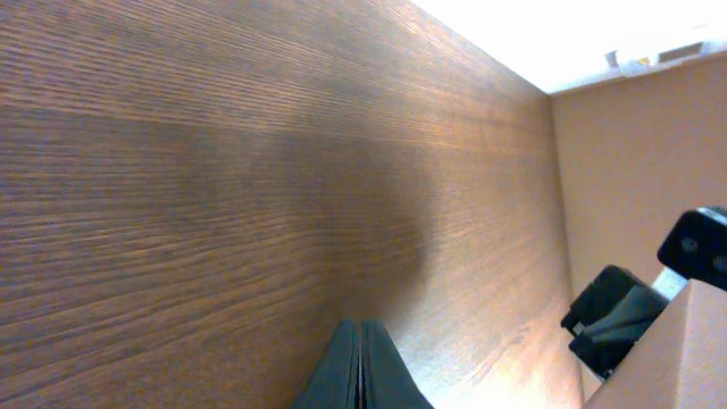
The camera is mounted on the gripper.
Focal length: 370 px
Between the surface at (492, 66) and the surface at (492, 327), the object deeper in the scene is the surface at (492, 66).
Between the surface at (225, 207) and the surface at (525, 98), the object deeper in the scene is the surface at (525, 98).
